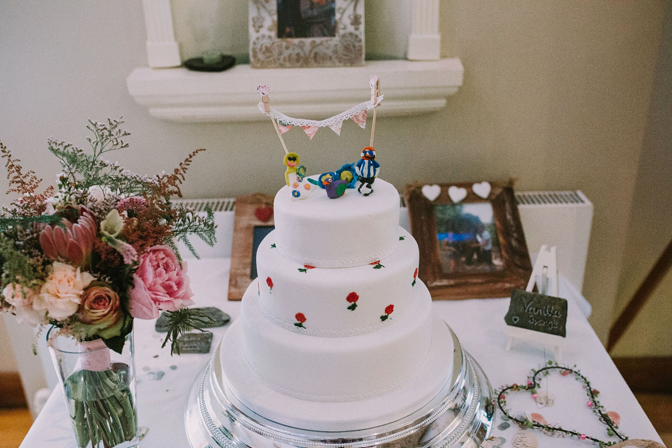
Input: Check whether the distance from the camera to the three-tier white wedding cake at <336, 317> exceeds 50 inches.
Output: No.
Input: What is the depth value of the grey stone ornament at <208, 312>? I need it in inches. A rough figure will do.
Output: 47
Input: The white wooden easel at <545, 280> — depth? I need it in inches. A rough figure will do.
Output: 44
